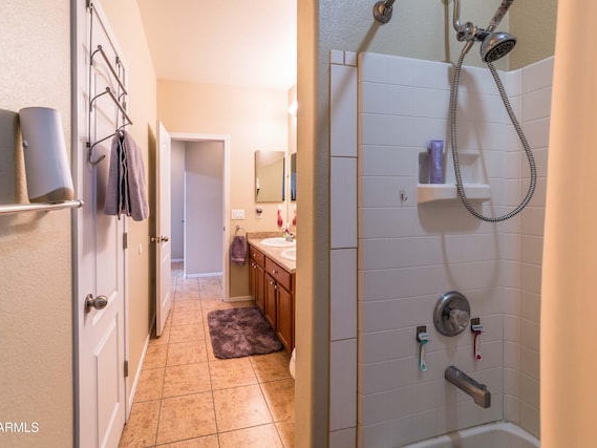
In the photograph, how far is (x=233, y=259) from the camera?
3.87 meters

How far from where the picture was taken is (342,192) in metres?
1.10

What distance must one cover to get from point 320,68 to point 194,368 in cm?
239

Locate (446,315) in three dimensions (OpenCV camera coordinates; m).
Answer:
(0.59, 0.37, 1.21)

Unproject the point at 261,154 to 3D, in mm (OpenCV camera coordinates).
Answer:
(-485, -913, 3989)

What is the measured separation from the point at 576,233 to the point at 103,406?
1.83 m

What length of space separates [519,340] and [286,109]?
11.9ft

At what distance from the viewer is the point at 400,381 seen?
46.2 inches

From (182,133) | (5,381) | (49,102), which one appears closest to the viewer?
(5,381)

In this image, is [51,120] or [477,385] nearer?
[51,120]

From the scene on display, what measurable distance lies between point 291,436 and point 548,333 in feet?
6.19

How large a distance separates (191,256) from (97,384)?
424 centimetres

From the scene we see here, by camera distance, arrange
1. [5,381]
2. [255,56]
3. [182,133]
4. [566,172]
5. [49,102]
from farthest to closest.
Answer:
[182,133]
[255,56]
[49,102]
[5,381]
[566,172]

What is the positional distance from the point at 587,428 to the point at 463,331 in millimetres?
1127

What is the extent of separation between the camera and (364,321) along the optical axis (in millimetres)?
1126

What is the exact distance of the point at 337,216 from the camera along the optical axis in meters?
1.10

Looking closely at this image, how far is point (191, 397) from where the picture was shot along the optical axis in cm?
210

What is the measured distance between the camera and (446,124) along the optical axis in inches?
47.4

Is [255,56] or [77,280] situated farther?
[255,56]

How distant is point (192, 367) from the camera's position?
2466 mm

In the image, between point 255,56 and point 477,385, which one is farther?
point 255,56

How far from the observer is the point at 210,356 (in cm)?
265

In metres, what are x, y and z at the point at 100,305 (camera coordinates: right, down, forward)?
(-0.77, 0.32, 1.18)
